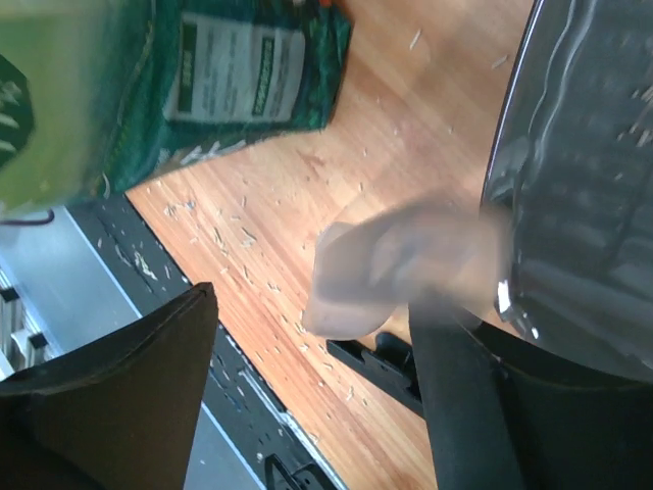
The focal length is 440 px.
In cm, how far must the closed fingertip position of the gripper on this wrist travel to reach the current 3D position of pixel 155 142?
10.7

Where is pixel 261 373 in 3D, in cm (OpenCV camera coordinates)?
(-5.9, 11.7, 39.7)

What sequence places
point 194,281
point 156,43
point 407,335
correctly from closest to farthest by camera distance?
point 156,43
point 407,335
point 194,281

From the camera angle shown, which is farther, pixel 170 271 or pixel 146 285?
pixel 146 285

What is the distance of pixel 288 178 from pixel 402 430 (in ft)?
0.641

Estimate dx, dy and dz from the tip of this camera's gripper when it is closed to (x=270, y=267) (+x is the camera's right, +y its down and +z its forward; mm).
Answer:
(-32, 1, 191)

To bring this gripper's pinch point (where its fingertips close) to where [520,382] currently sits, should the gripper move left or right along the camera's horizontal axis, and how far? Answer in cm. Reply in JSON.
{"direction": "right", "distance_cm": 4.1}

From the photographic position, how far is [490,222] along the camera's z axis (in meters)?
0.148

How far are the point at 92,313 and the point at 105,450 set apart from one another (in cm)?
61.1

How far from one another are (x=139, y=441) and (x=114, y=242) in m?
0.445

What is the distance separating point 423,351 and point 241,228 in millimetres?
245

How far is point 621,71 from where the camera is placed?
114 millimetres

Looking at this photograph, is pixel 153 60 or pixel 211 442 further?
pixel 211 442

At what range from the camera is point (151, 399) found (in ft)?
0.294

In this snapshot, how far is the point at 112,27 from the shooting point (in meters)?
0.143

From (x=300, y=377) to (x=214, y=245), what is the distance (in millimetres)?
133

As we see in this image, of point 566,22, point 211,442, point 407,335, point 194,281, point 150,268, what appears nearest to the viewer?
point 566,22

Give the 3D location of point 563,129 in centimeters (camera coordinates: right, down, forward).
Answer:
(6.7, -3.3, 12.5)

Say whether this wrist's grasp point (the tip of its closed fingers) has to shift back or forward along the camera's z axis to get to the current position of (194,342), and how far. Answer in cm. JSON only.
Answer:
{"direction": "back", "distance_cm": 2.8}

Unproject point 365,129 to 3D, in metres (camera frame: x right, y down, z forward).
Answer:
(0.022, -0.066, 0.249)

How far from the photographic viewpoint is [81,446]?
6.3 cm

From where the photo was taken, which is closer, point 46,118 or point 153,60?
point 46,118

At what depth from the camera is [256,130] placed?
0.231m

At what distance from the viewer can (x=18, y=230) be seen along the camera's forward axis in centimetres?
68.3

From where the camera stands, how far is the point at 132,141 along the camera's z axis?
0.188m

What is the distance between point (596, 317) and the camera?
0.132m

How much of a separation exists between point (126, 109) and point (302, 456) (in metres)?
0.340
